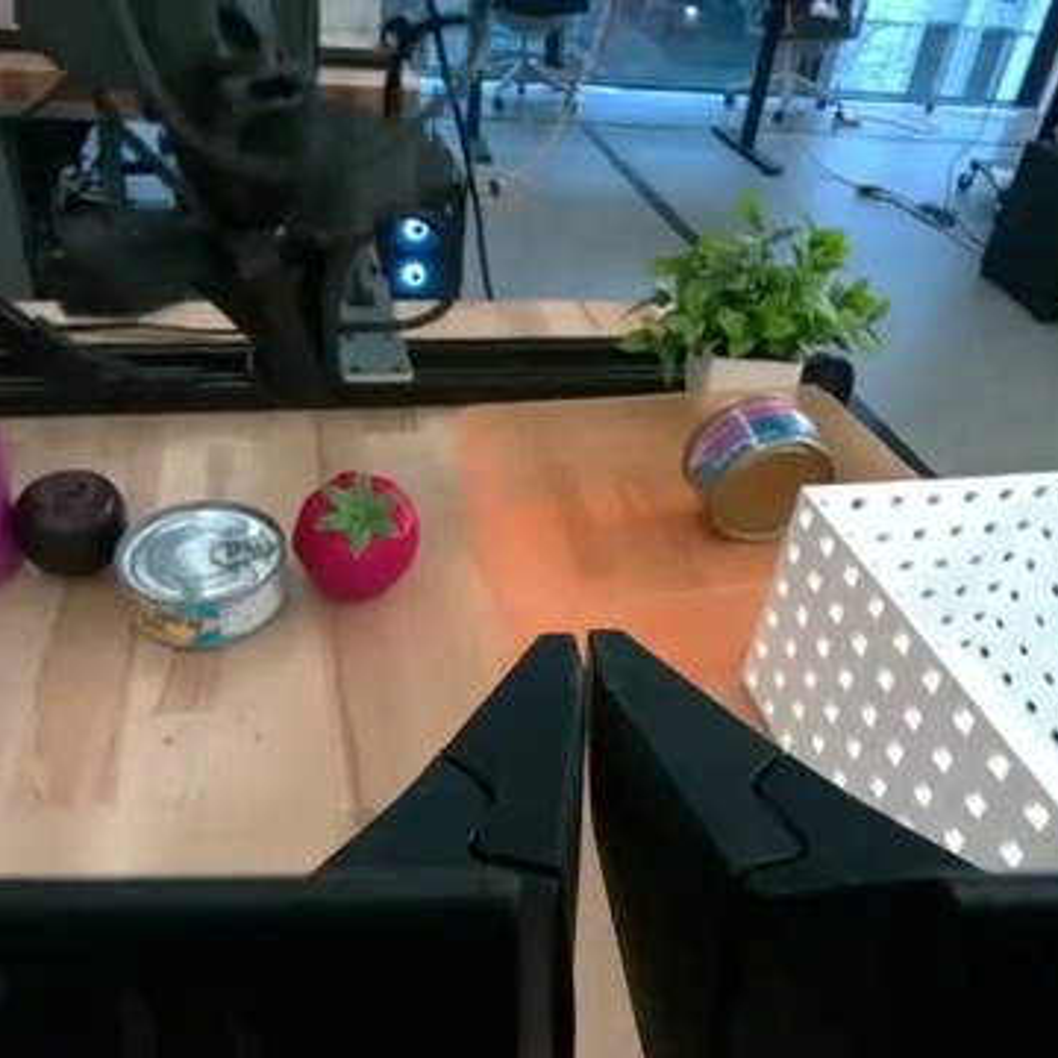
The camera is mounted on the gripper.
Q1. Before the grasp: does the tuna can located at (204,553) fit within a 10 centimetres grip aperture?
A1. Yes

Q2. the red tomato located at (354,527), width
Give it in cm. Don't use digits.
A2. Seven centimetres

